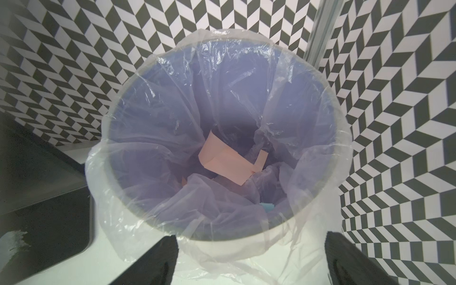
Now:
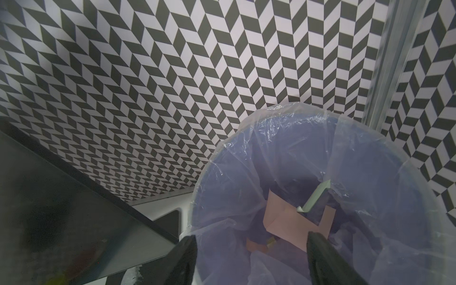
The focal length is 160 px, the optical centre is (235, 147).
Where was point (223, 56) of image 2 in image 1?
out of view
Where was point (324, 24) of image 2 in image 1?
out of view
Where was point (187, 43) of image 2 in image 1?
out of view
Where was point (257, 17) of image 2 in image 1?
out of view
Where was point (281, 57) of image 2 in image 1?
out of view
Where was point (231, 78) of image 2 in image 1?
out of view
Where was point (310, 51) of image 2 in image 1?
out of view
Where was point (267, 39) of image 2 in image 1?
out of view
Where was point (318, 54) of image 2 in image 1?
out of view
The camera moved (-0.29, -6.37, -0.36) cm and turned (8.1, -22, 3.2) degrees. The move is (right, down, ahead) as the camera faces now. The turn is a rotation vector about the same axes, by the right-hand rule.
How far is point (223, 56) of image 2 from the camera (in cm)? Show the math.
Match in image 1: out of view, so can't triangulate
Estimated depth ~ 29.2 cm
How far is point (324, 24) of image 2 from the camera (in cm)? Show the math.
Match in image 1: out of view, so can't triangulate
Estimated depth ~ 26.1 cm
